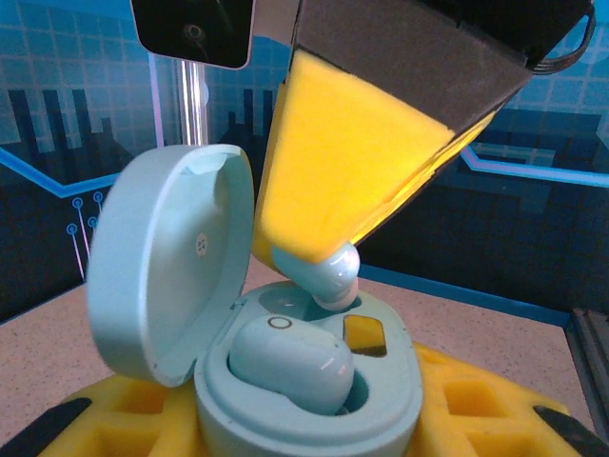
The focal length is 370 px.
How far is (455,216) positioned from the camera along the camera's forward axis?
613 millimetres

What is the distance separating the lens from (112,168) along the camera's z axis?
0.64m

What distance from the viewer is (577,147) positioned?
51.2 cm

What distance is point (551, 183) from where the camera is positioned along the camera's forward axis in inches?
21.17

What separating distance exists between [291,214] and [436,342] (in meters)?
0.48

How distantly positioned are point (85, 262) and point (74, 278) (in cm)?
3.0

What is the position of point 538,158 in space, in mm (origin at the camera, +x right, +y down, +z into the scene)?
(341, -101, 536)

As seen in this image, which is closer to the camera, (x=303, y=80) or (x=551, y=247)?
(x=303, y=80)

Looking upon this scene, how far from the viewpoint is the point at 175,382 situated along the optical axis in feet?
0.21

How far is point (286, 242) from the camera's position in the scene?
0.248 feet

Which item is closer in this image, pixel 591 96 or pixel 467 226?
pixel 591 96

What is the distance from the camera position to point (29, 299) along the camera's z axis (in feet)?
1.80

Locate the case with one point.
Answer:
(286,418)

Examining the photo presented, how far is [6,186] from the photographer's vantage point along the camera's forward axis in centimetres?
49.5

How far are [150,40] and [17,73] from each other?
0.49 m

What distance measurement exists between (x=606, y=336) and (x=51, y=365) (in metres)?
0.72

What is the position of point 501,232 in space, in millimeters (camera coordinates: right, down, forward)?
(316, 8, 590)

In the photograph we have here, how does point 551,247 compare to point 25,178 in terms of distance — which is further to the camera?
point 551,247
